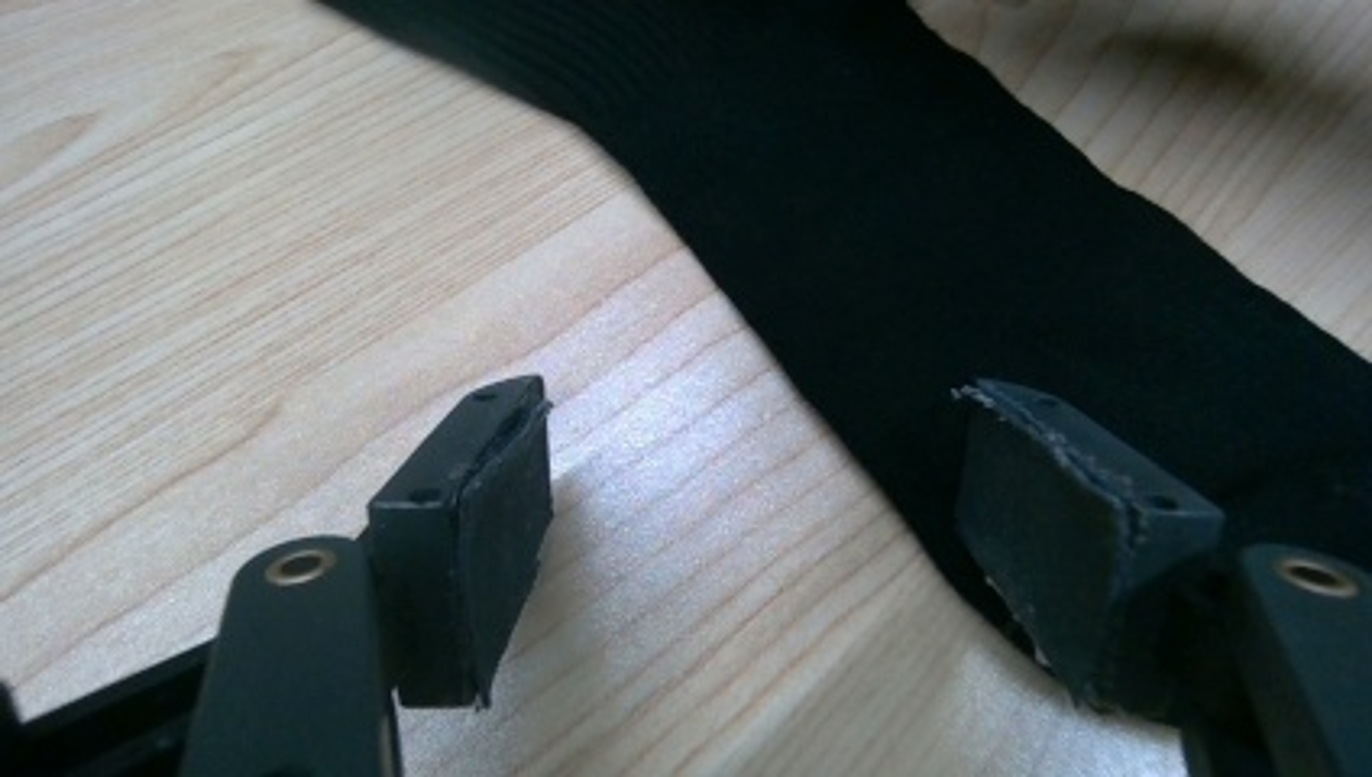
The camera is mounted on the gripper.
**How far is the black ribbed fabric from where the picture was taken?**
13.4 centimetres.

